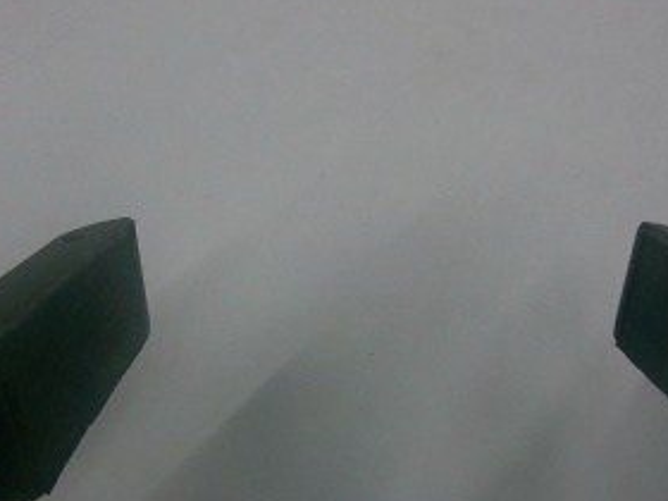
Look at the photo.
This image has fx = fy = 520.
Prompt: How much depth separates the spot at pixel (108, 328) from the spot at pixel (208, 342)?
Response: 5 centimeters.

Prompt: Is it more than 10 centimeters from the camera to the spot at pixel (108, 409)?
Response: Yes.

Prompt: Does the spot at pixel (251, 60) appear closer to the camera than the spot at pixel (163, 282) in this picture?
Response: No.

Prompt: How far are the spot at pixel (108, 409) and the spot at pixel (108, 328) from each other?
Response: 5 centimeters.

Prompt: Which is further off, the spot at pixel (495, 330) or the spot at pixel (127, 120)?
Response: The spot at pixel (127, 120).

